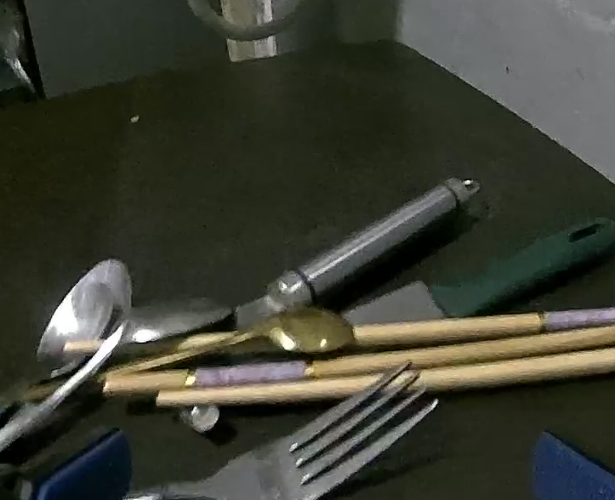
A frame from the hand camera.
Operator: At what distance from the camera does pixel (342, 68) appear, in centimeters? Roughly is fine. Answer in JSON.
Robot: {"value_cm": 54}
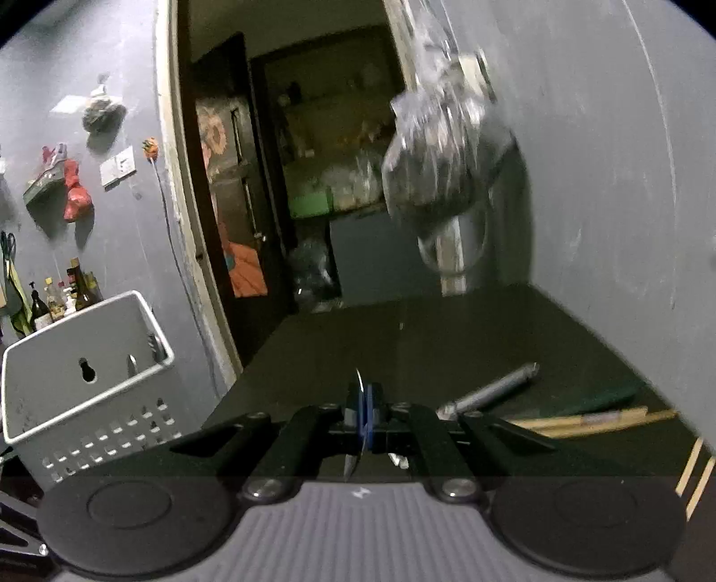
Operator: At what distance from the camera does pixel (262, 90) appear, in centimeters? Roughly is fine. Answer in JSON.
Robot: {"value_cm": 167}
